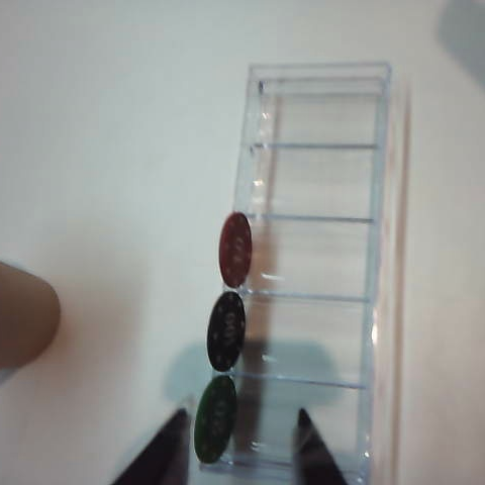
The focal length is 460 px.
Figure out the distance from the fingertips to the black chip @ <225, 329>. 0.122 m.
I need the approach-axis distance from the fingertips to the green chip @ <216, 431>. 0.077 m.
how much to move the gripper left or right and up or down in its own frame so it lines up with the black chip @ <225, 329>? Left 0.020 m, then down 0.061 m.
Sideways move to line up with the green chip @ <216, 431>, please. Left 0.023 m.
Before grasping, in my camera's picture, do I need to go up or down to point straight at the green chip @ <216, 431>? Down.
